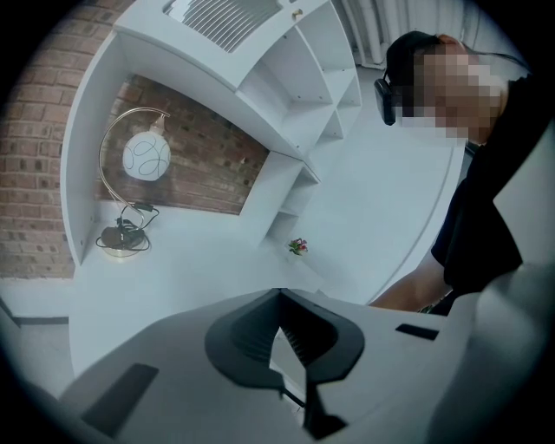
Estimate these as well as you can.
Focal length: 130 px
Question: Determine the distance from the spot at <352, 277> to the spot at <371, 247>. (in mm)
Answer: 254

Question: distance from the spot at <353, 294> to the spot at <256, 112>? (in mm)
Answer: 1148

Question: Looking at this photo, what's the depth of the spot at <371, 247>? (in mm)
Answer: 768

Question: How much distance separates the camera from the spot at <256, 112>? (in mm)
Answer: 295

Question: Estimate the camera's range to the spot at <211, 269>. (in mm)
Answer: 421

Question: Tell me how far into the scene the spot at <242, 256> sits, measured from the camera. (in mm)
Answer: 584

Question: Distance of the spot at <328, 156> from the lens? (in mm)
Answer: 771

